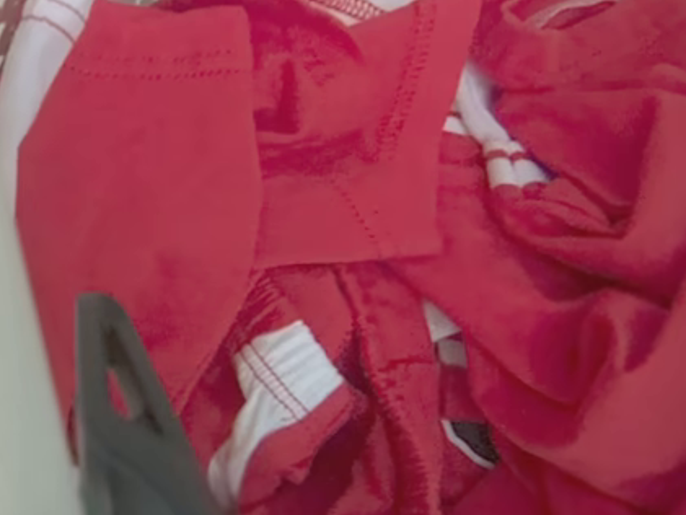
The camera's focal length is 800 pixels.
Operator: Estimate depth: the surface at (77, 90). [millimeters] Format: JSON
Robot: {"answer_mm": 191}
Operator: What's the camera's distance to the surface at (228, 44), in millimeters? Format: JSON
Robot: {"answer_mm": 217}
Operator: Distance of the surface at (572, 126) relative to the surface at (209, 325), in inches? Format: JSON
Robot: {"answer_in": 5.4}
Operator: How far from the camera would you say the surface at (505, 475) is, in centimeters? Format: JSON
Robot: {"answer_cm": 27.8}
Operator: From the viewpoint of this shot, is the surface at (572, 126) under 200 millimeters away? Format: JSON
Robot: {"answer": false}
